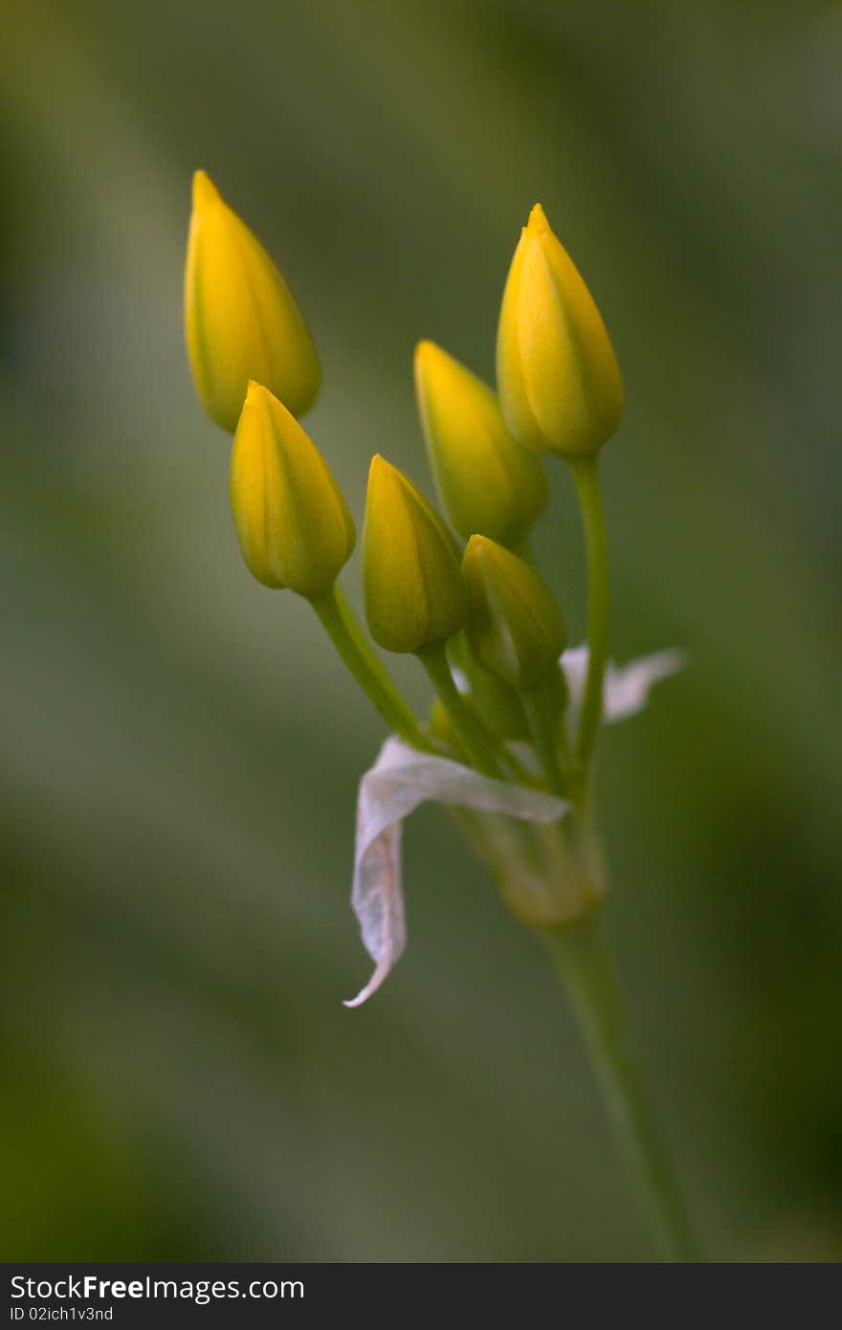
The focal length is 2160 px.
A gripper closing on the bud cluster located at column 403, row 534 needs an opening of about 2 centimeters.
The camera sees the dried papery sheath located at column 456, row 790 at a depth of 10 centimeters.
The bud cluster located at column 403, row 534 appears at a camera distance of 10 centimeters.
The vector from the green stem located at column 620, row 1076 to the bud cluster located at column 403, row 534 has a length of 3 centimeters.
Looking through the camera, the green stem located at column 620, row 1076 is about 11 centimeters away.
